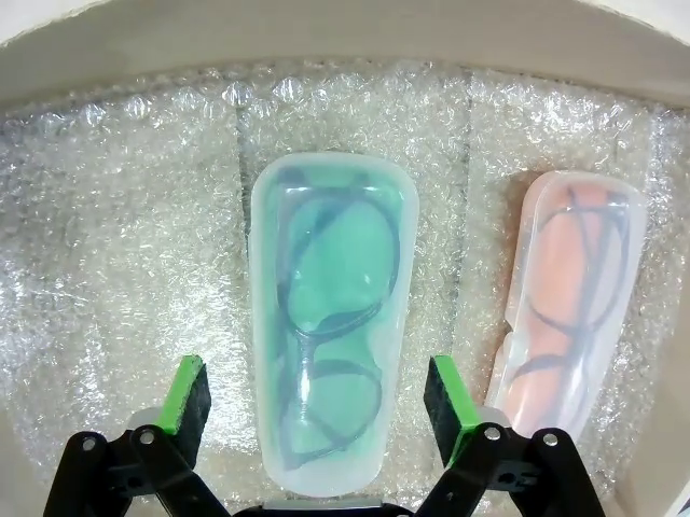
The scene depth at the mint green translucent oblong case near (329, 324) is 15.5 centimeters.
Measured from the camera, the pale pink translucent case near (571, 292) is 15.7 centimeters away.
The real-world distance between the point at (408, 392) and the mint green translucent oblong case near (329, 324) is approximately 6.9 centimeters.
Between the point at (408, 392) and the point at (348, 144), the one lying at greater depth is the point at (408, 392).
The 3D distance between the point at (547, 347) and the pale pink translucent case near (571, 292) comes to 2.9 centimeters.
The camera's distance to the point at (330, 136) comes out to 15.0 centimeters.
The camera's distance to the point at (477, 438) comes out to 9.1 centimeters.
